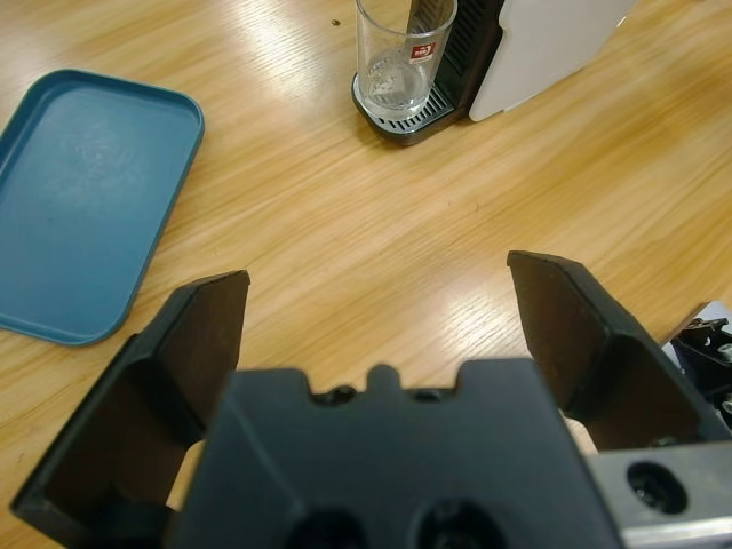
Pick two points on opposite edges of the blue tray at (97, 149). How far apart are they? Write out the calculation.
Actual size ≈ 23.8 cm
Edge pixels: (23, 331), (123, 81)
Size in the image = √((123 − 23)² + (331 − 81)²) = 269 px
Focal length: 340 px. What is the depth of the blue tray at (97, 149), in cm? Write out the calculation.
Distance from the camera = focal length × actual size / size in the image = 340 × 23.8 / 269 = 30.1 cm
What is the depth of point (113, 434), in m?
0.065
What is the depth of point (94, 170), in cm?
29.7
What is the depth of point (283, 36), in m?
0.351
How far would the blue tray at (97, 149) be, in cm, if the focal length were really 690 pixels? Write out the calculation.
Distance from the camera = focal length × actual size / size in the image = 690 × 23.8 / 269 = 61.0 cm
